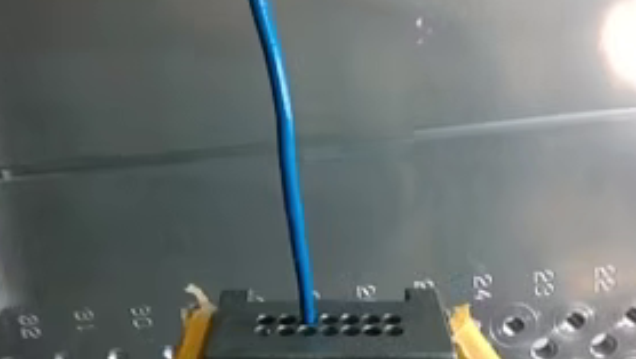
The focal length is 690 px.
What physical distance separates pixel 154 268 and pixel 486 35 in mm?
134

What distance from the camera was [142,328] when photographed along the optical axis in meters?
0.242

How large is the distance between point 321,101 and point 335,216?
3.8cm

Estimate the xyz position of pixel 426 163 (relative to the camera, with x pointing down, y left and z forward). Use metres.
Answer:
(-0.005, -0.036, 0.227)

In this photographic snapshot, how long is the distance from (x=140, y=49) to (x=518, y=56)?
0.390 ft

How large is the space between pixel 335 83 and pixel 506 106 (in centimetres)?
5.5

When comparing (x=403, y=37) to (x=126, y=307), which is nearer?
(x=403, y=37)

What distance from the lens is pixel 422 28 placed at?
0.219 meters

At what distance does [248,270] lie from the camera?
237mm

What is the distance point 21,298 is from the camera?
9.52 inches

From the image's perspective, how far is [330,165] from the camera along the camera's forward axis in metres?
0.229

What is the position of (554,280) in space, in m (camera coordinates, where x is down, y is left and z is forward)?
(0.034, -0.081, 0.233)

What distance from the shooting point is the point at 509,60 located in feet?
0.722

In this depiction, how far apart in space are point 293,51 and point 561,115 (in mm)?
88

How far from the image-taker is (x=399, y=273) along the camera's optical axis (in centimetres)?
23.5

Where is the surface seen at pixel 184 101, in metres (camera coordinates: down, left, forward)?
(-0.025, 0.043, 0.226)

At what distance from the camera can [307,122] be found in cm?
22.6

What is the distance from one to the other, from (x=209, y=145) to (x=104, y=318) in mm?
74

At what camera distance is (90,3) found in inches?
8.72
